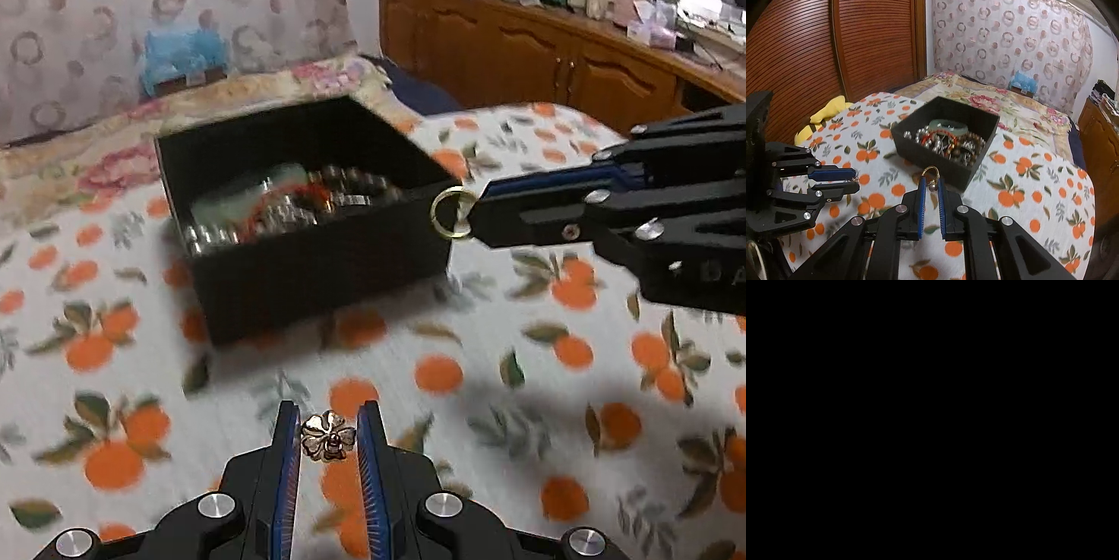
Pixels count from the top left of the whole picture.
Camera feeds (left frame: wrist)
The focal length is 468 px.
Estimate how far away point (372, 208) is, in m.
0.193
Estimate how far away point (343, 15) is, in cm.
189.7
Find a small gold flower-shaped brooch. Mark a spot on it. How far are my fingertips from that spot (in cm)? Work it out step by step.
Where the fingertips would meet: at (328, 421), depth ≈ 13.1 cm
Small gold flower-shaped brooch: at (328, 436), depth ≈ 12.5 cm
Forward = object depth - fingertip depth = 12.5 - 13.1 = -0.6 cm
Right of the fingertips ≈ 0.0 cm
Down from the fingertips ≈ 0.3 cm
Distance = sqrt(forward^2 + right^2 + down^2) = sqrt((-0.6)^2 + 0.0^2 + 0.3^2) = 0.7 cm
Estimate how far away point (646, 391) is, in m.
0.185
